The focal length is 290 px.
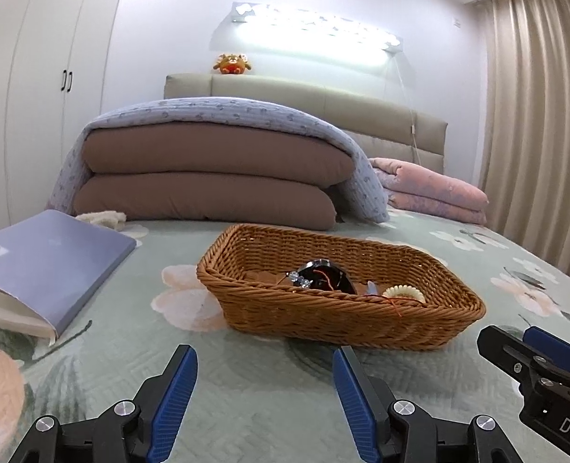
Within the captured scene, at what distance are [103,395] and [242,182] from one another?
20.48 inches

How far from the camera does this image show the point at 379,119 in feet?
5.616

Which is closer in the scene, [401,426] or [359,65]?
[401,426]

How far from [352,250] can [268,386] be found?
0.240 metres

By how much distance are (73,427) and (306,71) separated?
2053 millimetres

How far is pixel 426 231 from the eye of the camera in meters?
0.865

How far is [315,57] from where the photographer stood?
1.721 metres

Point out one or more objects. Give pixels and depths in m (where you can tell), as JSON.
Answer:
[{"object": "cream bead bracelet", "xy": [403, 292]}, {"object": "brown wicker basket", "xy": [311, 313], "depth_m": 0.236}, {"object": "lilac-covered open book", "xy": [42, 263], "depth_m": 0.253}]

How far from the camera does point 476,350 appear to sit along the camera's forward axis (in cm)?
26.8

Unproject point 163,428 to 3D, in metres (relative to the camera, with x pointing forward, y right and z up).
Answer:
(0.064, -0.035, -0.056)

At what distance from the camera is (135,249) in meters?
0.427

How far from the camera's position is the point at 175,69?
1.619m

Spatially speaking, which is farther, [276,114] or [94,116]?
[94,116]

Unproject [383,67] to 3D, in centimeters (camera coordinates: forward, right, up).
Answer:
(178.4, 71.6, 121.0)

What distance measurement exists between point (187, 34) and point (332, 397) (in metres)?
2.124

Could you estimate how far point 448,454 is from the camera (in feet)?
0.181

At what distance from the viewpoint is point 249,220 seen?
64.5 cm
